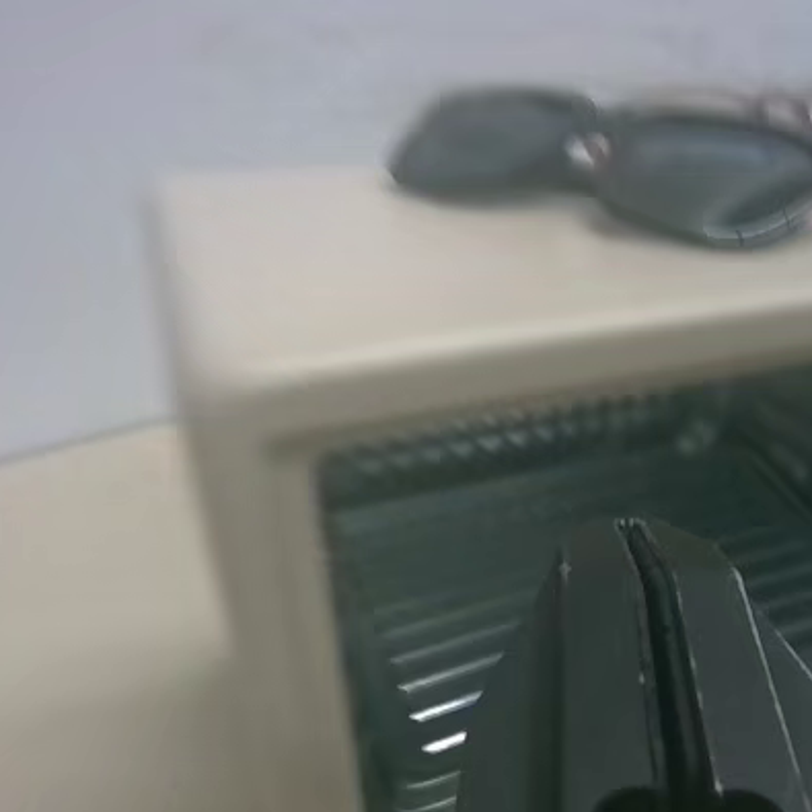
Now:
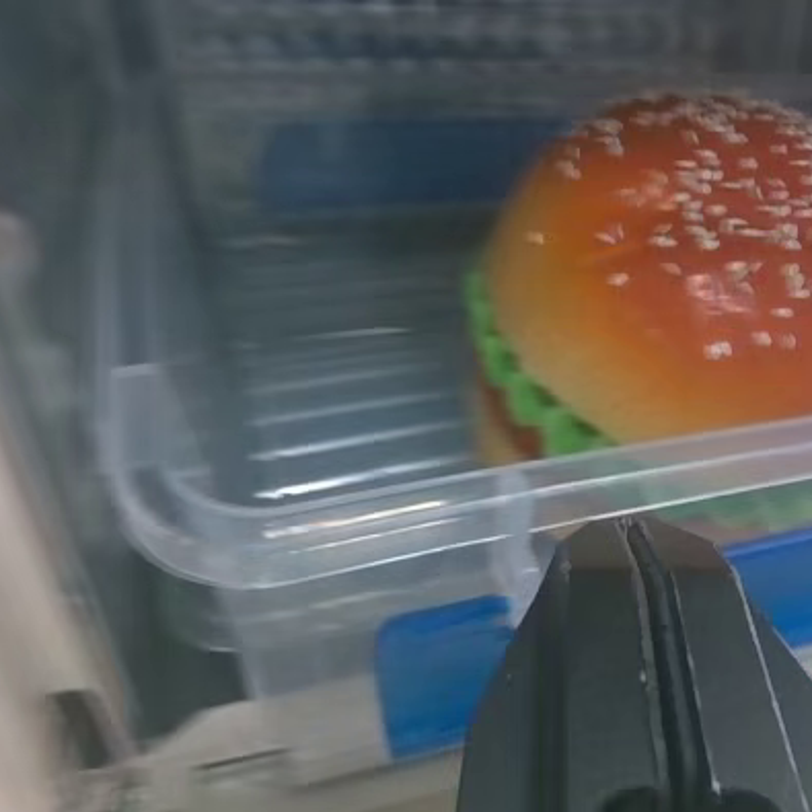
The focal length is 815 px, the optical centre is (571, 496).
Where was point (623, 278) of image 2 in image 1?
hidden
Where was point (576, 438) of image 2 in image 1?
hidden
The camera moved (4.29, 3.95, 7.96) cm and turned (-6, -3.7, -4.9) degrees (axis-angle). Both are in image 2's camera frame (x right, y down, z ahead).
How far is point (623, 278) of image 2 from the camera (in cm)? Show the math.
Match in image 1: hidden, so can't triangulate
Depth ≈ 16.3 cm
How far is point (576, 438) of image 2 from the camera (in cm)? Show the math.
Match in image 1: hidden, so can't triangulate
Depth ≈ 17.5 cm
